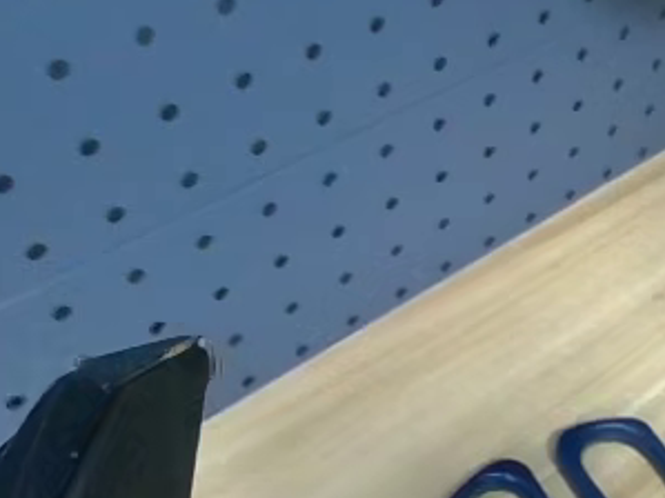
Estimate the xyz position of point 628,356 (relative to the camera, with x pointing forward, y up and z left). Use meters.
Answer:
(0.333, -0.042, -0.116)

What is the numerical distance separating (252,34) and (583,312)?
0.178 meters

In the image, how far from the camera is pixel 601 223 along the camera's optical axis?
15.14 inches

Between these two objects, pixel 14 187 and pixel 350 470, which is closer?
pixel 14 187

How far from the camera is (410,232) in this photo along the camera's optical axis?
34.3cm

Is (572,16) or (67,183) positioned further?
(572,16)

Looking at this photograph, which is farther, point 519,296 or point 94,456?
point 519,296

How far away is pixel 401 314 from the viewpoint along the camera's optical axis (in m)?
0.362

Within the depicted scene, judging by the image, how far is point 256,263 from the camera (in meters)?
0.309

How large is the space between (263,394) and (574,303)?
0.430 ft

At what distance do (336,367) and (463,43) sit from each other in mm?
133

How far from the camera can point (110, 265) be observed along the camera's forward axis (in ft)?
0.909

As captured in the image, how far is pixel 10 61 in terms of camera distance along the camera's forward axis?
228 millimetres

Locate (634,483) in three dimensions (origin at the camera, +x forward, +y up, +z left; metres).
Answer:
(0.295, -0.083, -0.106)

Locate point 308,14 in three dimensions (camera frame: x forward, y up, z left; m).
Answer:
(0.265, 0.069, 0.007)

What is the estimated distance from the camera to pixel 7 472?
7.4 cm

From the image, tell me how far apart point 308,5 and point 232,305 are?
10.8cm

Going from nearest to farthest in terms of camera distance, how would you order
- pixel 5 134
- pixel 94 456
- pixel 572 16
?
pixel 94 456, pixel 5 134, pixel 572 16

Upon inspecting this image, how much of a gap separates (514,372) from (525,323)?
2.4 centimetres

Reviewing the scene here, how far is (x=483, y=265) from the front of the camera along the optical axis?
1.229ft

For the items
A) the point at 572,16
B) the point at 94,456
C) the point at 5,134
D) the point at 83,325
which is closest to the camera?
the point at 94,456

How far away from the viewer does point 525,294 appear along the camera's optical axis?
361mm

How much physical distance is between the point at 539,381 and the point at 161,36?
0.609 feet
